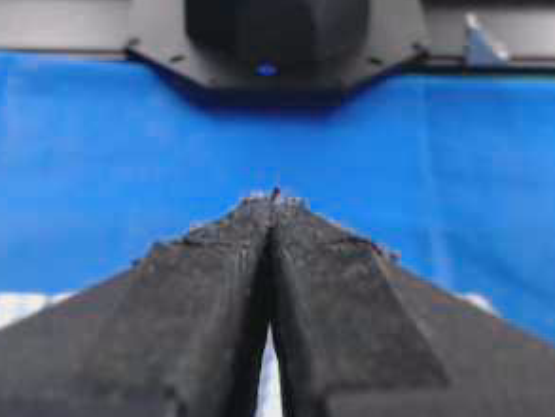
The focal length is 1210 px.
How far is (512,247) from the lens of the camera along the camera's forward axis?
63.3cm

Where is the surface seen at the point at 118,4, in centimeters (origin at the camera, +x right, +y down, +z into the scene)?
(-11.2, -14.3, 84.2)

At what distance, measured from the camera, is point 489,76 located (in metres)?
0.79

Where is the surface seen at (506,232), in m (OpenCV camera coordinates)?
(0.122, 0.013, 0.644)

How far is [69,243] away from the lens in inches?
24.65

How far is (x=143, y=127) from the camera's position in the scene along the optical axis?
72.2 cm

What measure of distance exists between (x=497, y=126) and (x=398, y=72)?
0.251 feet

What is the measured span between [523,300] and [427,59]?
24.0 cm

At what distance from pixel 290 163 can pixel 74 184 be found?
4.87 inches

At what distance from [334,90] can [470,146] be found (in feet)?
0.29

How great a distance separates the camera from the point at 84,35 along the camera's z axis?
0.80 metres

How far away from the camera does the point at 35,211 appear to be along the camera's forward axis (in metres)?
0.65

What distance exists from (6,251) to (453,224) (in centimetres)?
51.5

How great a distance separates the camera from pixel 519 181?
68.7cm

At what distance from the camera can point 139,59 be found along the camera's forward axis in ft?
2.54

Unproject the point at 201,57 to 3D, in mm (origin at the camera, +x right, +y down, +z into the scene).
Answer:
(-48, -94, 754)

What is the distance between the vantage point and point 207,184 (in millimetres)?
674

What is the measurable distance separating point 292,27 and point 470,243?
188 millimetres
